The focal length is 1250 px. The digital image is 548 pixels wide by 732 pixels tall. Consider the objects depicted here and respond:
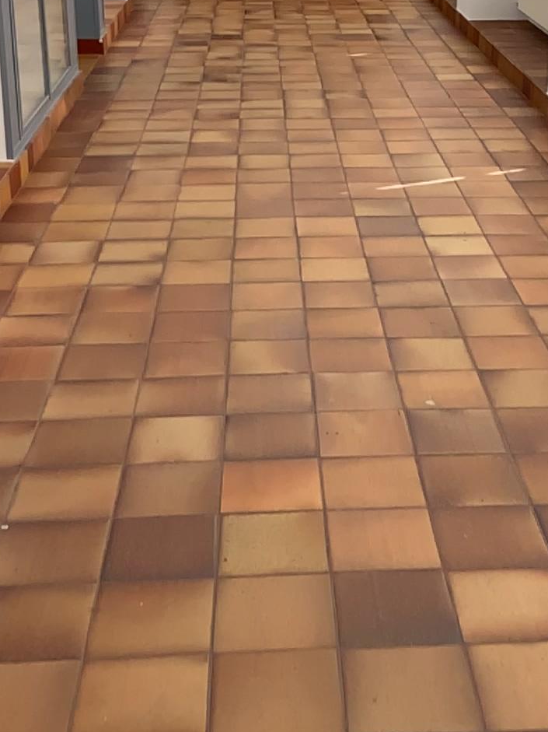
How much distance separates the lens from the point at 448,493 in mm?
3063

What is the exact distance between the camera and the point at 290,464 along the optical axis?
3204 mm

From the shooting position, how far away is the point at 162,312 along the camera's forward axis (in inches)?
161

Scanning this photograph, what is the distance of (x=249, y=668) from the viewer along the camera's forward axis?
2494mm

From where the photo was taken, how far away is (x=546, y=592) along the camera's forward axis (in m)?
2.69

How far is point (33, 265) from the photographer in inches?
176

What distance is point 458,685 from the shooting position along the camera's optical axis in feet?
7.98

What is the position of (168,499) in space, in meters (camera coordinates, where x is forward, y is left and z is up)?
(3.06, 0.25, -0.31)

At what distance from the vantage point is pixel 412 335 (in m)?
3.91

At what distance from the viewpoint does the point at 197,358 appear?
3.78 meters
